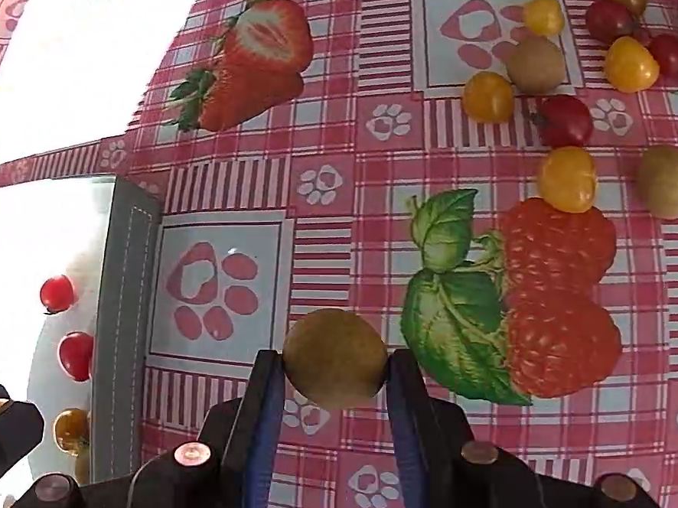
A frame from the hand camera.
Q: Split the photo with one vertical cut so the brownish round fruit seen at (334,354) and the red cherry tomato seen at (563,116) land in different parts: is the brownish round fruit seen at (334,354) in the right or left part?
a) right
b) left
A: b) left
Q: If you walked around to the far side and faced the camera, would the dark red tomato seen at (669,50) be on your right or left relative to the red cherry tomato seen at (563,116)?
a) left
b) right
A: a) left
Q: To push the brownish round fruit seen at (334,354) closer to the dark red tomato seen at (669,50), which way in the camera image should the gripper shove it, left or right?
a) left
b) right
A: b) right
